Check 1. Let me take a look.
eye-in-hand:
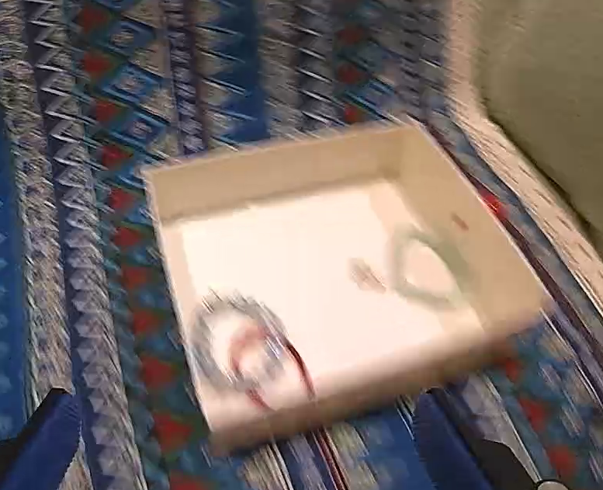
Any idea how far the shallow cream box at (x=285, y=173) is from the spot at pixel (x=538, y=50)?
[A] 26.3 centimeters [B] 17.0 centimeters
A
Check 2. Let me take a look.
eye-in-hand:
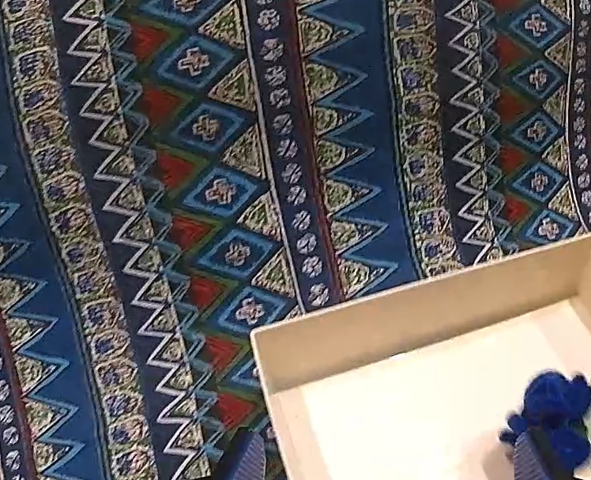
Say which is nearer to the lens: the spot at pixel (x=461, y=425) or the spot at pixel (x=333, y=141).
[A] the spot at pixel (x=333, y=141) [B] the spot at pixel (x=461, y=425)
B
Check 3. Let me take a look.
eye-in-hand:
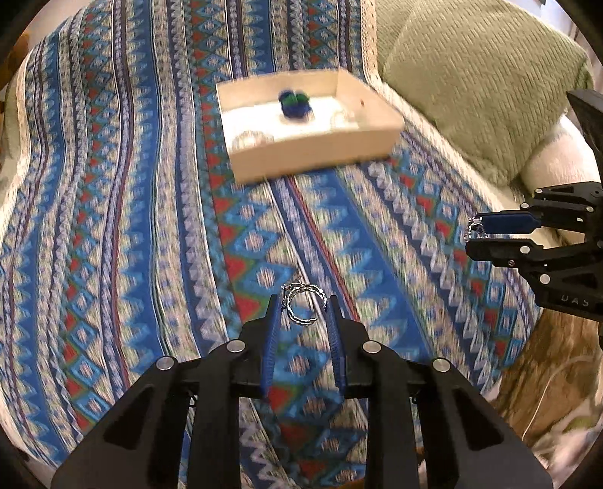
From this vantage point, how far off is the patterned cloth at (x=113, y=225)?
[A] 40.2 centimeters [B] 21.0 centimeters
B
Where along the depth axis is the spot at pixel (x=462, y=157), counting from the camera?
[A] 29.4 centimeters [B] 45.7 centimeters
A
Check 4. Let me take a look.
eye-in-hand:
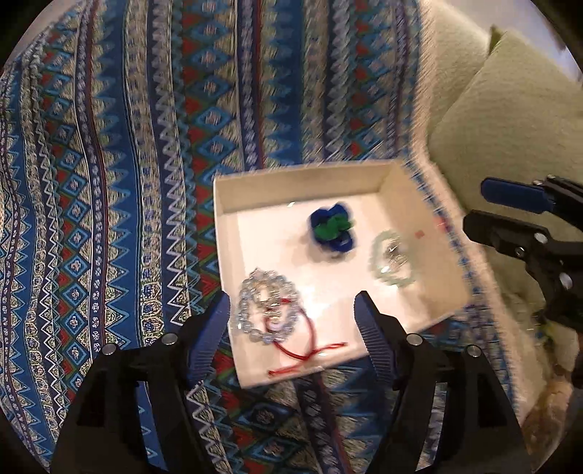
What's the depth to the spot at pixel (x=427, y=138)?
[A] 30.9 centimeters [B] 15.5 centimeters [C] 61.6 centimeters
A
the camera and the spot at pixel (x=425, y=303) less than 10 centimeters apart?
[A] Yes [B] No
B
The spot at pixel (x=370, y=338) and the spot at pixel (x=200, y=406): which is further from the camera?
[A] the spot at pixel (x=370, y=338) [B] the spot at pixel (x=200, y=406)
B
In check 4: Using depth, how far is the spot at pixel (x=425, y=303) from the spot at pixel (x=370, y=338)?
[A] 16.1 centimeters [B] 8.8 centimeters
A
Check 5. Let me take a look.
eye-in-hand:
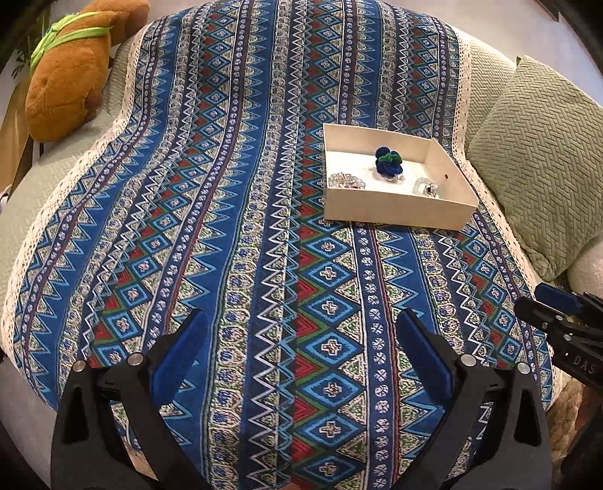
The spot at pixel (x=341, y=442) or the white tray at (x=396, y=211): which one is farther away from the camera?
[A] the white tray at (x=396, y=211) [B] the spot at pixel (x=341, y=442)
A
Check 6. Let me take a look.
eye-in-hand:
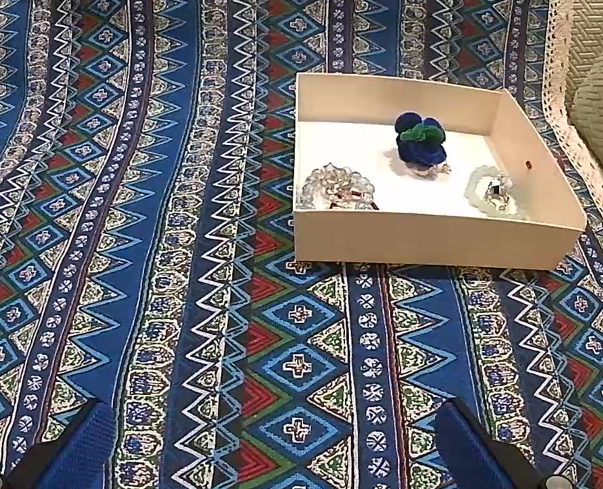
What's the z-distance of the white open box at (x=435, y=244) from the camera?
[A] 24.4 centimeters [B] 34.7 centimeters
A
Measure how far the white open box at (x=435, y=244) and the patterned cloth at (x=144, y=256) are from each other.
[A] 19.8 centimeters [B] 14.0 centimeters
A
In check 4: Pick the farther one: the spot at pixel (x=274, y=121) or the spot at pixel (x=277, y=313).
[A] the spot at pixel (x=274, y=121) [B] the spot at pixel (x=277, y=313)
A
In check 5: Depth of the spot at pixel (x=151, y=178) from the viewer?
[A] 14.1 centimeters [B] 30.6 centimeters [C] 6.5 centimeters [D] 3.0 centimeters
B
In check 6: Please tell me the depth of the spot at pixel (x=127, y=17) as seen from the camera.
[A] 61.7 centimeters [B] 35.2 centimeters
B
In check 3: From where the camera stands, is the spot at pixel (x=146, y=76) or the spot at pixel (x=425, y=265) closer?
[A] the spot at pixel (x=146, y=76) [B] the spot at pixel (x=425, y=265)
B
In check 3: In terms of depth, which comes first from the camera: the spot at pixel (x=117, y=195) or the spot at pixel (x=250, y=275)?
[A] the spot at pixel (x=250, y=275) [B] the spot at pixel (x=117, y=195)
A
